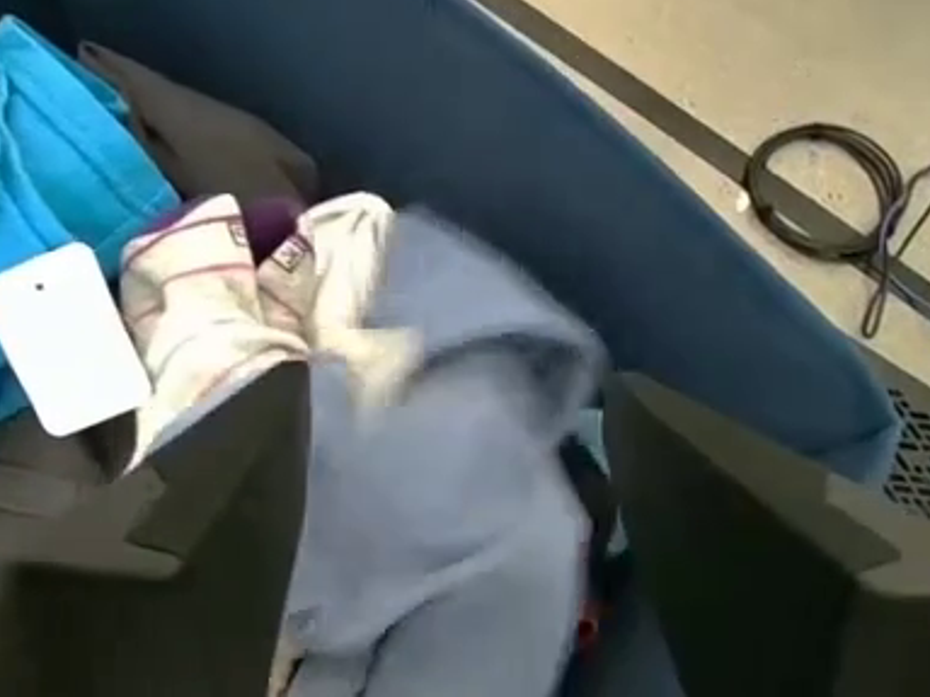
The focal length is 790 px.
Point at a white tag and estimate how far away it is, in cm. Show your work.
Position in the image: (49, 306)
Edges: (28, 262), (99, 422)
Size in pixels = sqrt((99 - 28)**2 + (422 - 262)**2) = 175 px
Physical size ~ 5.0 cm
Depth = focal length * physical size / size in pixels = 790 * 5.0 / 175 = 22.6 cm
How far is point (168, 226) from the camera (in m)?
0.253
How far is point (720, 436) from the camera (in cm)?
8.3
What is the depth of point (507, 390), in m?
0.216
